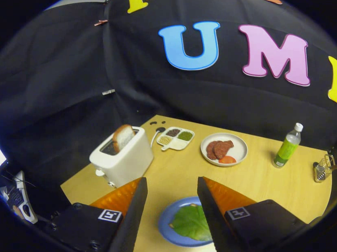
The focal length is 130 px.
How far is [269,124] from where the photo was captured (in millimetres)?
540

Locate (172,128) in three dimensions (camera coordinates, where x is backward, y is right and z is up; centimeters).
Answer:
(-70.1, 2.2, -1.5)

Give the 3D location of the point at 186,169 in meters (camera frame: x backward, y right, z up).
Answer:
(-0.465, 0.064, -0.186)

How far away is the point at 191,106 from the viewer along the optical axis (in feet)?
2.450

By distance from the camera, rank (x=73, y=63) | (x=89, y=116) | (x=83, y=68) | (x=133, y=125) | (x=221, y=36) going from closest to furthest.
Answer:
(x=221, y=36), (x=73, y=63), (x=83, y=68), (x=89, y=116), (x=133, y=125)

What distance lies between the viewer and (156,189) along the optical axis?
1.318ft

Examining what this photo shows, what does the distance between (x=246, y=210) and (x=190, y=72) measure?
2.228 ft

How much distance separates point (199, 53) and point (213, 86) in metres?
0.201

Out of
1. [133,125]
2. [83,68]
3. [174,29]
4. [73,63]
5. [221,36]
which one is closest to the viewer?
[221,36]

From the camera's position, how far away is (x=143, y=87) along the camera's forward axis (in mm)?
848

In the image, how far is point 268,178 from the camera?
13.63 inches

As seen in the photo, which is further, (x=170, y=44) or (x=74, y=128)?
(x=74, y=128)

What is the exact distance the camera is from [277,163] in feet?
1.182

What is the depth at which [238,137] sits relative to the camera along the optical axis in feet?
1.760

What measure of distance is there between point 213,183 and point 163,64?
720mm

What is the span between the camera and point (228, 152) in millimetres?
503

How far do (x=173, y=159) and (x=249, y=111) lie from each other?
45.1cm

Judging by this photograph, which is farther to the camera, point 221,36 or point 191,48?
point 191,48

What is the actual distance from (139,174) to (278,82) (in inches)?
28.31

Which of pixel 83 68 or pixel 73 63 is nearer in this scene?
pixel 73 63

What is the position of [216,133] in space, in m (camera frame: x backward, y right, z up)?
(-0.585, 0.222, -0.040)

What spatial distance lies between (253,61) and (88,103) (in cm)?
98.2

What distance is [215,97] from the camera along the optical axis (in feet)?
2.074
